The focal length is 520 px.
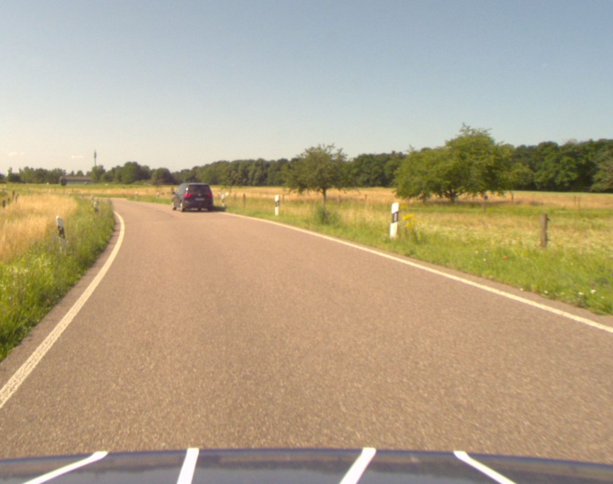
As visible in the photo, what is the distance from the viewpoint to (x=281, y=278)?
8993 mm

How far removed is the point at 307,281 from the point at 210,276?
1737 mm

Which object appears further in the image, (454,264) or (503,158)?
(503,158)

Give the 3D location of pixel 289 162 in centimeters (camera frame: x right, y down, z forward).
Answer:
(-220, -931, 6156)

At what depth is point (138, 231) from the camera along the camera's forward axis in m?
17.4

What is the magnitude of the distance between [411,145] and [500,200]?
979cm

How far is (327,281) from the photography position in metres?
8.79

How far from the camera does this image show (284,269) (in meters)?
9.87

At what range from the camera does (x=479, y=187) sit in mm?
51676

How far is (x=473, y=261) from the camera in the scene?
1033 centimetres

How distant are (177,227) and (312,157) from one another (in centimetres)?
4194

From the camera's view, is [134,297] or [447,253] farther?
[447,253]

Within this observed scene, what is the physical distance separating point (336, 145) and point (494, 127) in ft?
53.4

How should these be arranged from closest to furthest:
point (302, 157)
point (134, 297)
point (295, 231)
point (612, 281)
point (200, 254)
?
point (134, 297) → point (612, 281) → point (200, 254) → point (295, 231) → point (302, 157)

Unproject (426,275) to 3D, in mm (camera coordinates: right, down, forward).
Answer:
(1891, 521, 9455)

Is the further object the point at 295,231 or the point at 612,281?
the point at 295,231

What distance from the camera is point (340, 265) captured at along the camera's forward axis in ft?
33.7

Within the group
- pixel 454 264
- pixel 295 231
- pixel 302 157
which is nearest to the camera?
pixel 454 264

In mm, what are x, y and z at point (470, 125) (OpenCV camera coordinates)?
(14792, -11125, 52517)

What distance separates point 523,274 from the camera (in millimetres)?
9351

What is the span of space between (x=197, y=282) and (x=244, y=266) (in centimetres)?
176

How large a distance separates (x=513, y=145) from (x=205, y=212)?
3755 centimetres

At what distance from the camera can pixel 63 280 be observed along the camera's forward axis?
8.42 m
